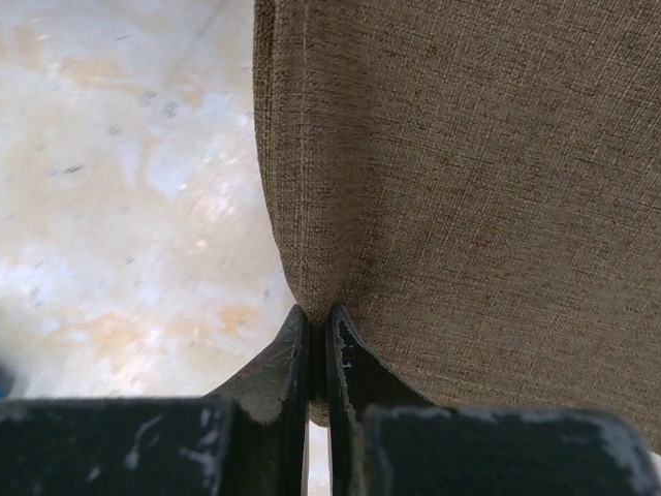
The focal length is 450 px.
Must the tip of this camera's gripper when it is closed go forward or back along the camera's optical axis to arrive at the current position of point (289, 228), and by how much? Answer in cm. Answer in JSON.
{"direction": "back", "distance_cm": 2.0}

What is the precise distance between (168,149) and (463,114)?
8.9 centimetres

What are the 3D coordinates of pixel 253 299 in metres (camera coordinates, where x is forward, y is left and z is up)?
(0.158, 0.027, -0.018)

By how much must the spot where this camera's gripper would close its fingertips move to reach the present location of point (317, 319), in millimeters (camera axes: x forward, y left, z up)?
(-24, 0, 1)

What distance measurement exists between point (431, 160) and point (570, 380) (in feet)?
0.315

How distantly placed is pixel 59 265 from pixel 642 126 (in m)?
0.191

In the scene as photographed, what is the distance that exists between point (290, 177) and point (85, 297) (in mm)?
91

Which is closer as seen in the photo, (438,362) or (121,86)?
(121,86)

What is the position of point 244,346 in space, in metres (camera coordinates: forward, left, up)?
(0.166, 0.032, -0.037)

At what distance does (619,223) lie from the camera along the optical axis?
0.139 metres

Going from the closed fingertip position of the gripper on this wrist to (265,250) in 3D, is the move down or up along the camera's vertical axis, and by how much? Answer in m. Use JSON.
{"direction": "up", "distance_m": 0.021}

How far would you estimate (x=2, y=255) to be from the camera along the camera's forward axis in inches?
6.04

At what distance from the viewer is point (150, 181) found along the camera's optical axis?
0.463 feet

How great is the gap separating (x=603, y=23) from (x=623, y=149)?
3.6 centimetres

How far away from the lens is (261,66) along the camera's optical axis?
4.82 inches

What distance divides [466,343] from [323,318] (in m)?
0.058

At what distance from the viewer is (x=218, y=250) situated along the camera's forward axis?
0.493ft

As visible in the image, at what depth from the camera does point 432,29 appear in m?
0.122

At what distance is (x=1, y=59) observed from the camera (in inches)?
5.03

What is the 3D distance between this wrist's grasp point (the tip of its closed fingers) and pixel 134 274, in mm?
66

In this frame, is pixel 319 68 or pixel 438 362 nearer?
pixel 319 68

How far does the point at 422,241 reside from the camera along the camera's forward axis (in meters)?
0.143

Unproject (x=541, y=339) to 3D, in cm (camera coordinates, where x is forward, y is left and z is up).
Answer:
(15.4, -7.3, -3.2)

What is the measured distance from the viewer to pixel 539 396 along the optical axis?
161 mm
